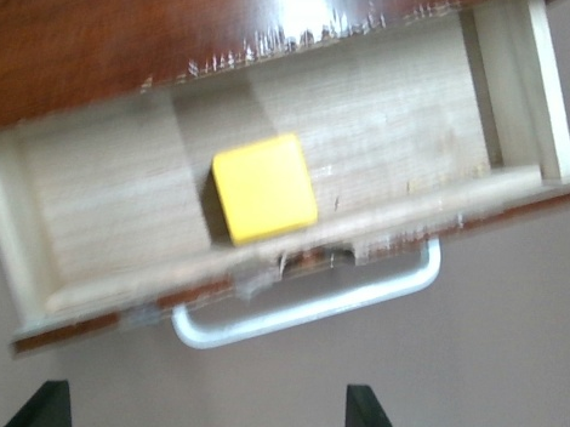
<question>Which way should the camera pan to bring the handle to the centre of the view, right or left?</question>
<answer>Right.</answer>
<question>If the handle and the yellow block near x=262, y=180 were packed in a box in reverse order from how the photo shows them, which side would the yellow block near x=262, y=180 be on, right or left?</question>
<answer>Right.</answer>
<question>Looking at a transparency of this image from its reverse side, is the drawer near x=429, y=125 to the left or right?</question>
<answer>Left.</answer>
